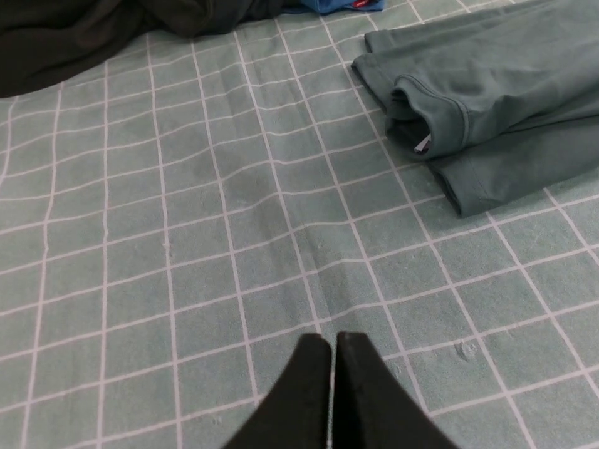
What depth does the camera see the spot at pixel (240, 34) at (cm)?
61.8 cm

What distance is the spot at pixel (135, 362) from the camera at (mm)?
374 mm

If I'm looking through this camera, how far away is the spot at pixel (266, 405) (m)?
0.086 m

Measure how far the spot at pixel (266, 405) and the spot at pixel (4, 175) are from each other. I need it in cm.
51.3 cm

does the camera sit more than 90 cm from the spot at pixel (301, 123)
No

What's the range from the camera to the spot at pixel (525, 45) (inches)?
18.3 in

